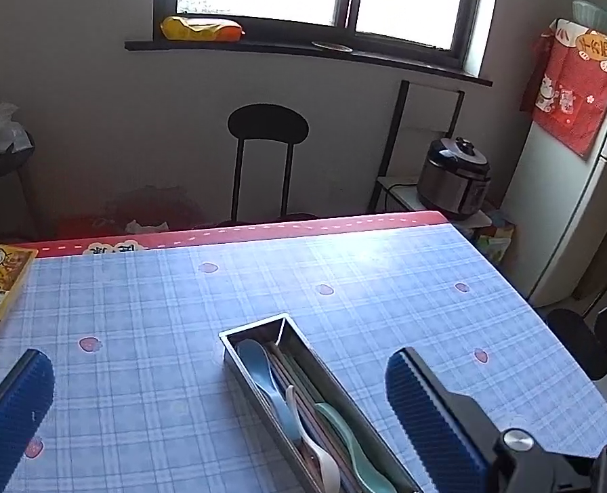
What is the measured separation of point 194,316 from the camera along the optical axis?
1.809 ft

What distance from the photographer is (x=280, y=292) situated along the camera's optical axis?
62.9cm

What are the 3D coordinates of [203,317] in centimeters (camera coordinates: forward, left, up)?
(55.6, 13.5, -9.8)

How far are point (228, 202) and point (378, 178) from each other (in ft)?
2.224

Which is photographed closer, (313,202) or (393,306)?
(393,306)

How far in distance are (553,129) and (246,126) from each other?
147.8 centimetres

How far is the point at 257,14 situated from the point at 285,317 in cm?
120.5

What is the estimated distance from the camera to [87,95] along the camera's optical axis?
1.094 meters

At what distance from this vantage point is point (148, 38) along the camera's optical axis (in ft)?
3.572

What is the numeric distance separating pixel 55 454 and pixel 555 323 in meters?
1.441

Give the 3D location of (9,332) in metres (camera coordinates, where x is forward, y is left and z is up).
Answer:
(0.441, 0.381, -0.119)

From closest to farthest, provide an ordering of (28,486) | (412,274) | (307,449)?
(28,486) → (307,449) → (412,274)

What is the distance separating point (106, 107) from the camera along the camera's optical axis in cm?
114.4

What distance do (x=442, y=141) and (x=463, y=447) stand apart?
1.654 m

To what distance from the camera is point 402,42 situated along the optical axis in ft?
5.306

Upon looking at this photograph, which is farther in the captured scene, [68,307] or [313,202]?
[313,202]

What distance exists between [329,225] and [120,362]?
478 mm

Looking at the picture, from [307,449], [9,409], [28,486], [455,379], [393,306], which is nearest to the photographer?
[9,409]

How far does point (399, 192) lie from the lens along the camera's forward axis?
1709mm

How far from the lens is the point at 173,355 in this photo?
0.492 m

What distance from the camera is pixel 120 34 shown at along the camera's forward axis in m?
1.043

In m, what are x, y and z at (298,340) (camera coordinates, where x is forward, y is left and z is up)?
(0.514, 0.004, -0.117)
